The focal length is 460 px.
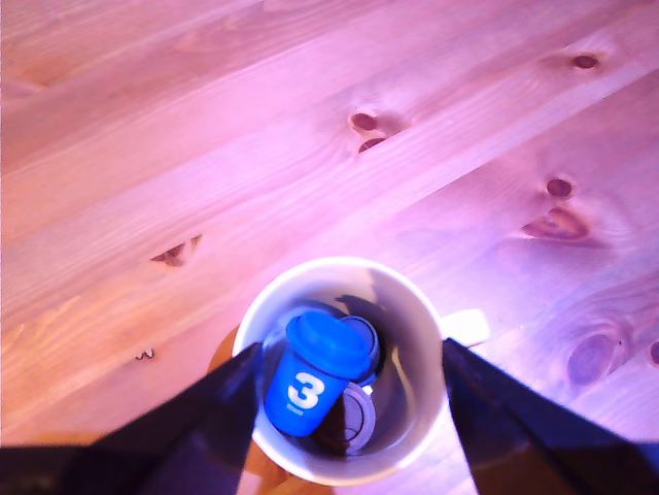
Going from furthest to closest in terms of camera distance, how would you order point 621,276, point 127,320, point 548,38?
point 548,38, point 621,276, point 127,320

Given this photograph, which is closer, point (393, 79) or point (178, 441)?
point (178, 441)

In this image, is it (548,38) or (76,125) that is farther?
(548,38)

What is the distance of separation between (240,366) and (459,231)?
0.20m

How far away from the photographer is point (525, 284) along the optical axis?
27.2 cm

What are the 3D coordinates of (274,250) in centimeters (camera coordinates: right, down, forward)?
(-3.4, -0.1, 27.3)

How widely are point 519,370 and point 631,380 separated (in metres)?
0.06

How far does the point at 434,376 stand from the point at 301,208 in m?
0.14

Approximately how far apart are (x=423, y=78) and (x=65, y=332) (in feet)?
0.89

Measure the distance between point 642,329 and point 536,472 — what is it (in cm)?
23.7

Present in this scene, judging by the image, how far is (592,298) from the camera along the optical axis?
271mm

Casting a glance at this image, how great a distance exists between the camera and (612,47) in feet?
1.10

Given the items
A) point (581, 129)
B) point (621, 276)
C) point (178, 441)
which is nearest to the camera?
point (178, 441)

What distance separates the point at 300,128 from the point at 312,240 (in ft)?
0.26

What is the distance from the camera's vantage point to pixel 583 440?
75 millimetres

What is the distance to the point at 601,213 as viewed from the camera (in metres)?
0.29

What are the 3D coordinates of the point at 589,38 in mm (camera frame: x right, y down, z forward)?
(186, -154, 338)

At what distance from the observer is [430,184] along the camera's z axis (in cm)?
29.2

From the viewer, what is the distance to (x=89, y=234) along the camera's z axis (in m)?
0.27

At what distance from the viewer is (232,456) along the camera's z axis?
0.334ft

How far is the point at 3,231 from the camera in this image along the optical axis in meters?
0.27

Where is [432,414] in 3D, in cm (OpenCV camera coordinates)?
(3.7, 6.0, 17.2)
